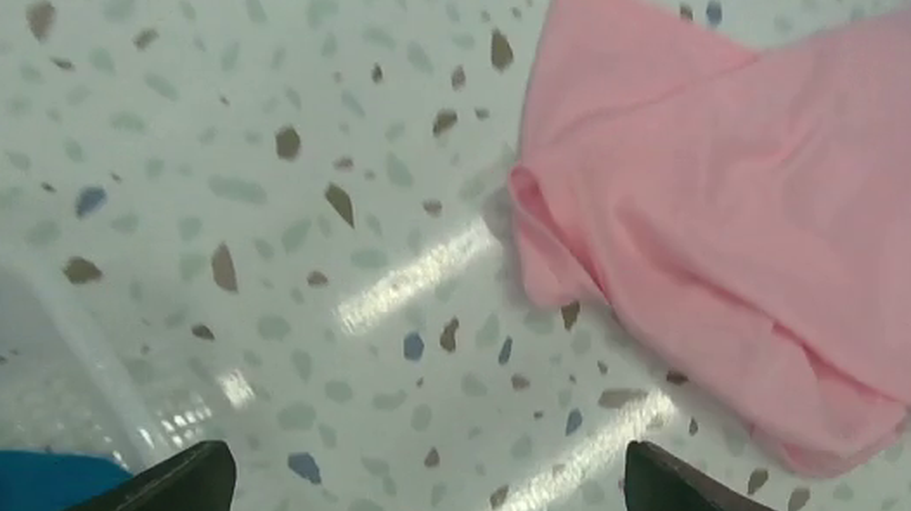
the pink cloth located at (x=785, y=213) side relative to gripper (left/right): right
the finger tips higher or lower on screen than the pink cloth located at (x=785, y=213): lower
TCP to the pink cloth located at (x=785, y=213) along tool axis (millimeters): 271
